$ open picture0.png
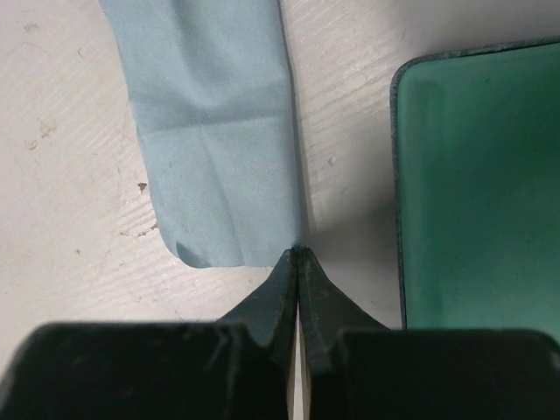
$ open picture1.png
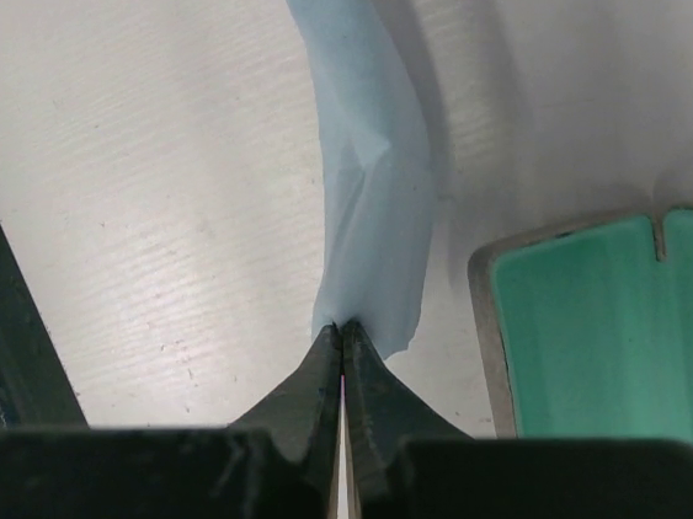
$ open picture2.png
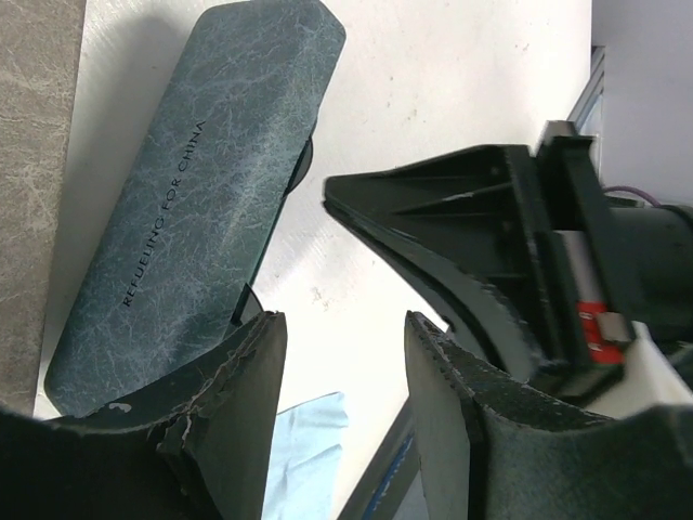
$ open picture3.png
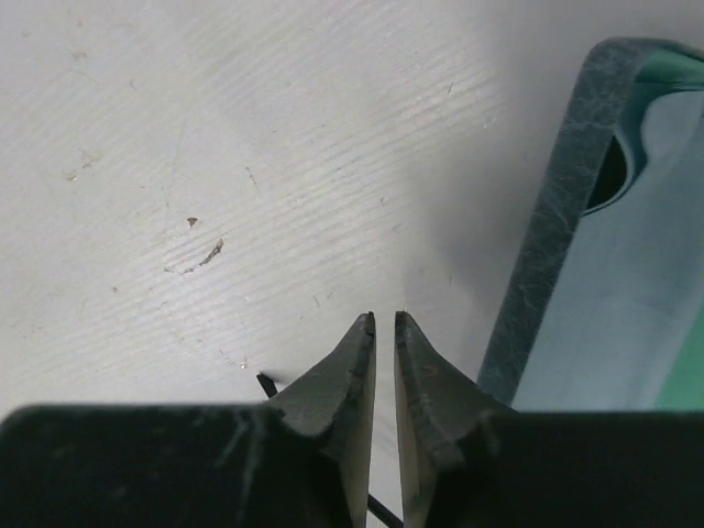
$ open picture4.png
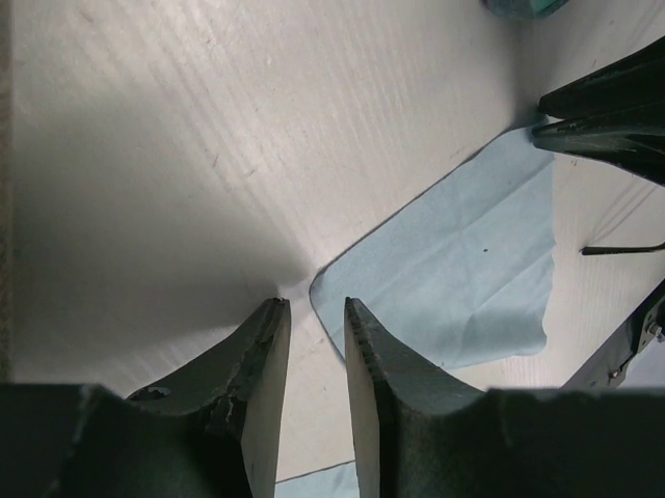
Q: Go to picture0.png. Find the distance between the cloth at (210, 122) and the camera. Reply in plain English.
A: The camera depth at the cloth at (210, 122) is 6 inches.
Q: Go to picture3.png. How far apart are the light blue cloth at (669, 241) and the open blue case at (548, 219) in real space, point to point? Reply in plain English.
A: Going straight from the light blue cloth at (669, 241) to the open blue case at (548, 219) covers 2 inches.
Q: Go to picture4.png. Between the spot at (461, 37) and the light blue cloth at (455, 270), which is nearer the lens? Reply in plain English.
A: Depth-wise, of the light blue cloth at (455, 270) and the spot at (461, 37), the nearer is the spot at (461, 37).
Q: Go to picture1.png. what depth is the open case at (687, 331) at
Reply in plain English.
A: The open case at (687, 331) is at a depth of 7 inches.
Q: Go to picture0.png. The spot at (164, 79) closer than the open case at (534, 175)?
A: Nope.
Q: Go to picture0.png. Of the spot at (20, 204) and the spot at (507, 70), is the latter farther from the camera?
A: Nope.
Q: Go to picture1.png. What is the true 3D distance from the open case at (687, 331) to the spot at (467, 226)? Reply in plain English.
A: Between the open case at (687, 331) and the spot at (467, 226), the distance is 3 inches.
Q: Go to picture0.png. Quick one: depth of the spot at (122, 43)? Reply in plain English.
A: The z-distance from the camera to the spot at (122, 43) is 6 inches.
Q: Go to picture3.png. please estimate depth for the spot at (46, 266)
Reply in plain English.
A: The spot at (46, 266) has a depth from the camera of 10 inches.
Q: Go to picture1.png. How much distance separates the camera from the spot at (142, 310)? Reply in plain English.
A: From the lens, the spot at (142, 310) is about 11 inches away.
